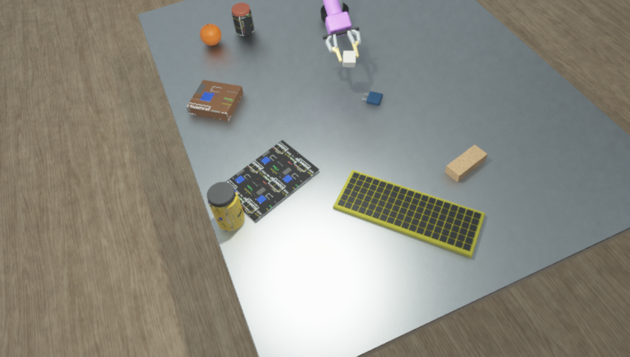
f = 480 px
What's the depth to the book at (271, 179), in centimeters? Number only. 130
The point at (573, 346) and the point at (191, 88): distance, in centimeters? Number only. 171
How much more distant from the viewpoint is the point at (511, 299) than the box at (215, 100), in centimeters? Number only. 51
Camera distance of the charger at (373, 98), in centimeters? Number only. 146
